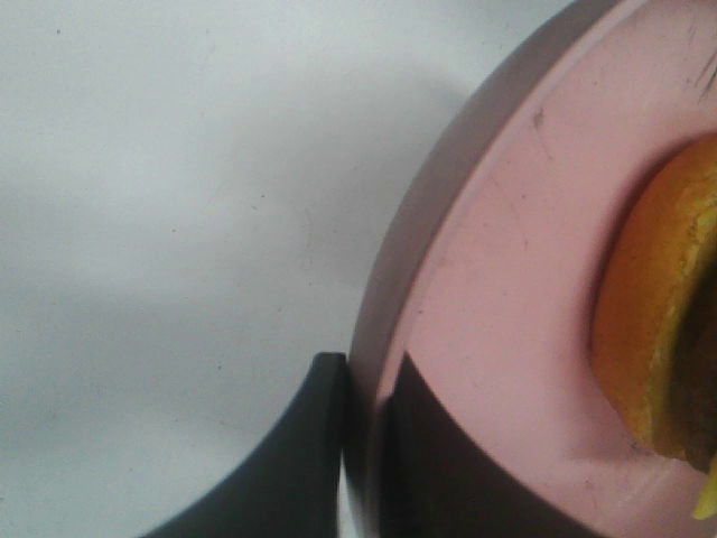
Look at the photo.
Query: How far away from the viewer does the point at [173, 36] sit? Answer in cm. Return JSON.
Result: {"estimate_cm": 19.6}
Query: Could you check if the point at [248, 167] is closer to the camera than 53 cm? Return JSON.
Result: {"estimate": true}
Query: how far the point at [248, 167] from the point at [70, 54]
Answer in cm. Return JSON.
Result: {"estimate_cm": 7.2}
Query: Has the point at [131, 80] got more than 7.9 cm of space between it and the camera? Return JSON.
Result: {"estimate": true}
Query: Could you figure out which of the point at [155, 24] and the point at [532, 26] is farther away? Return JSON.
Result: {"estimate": "point at [532, 26]"}
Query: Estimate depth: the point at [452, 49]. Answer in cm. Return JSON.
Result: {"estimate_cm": 26.4}
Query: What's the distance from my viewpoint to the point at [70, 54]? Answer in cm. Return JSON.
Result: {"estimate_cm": 18.1}
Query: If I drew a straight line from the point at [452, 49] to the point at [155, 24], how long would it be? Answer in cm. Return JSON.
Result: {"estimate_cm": 13.5}
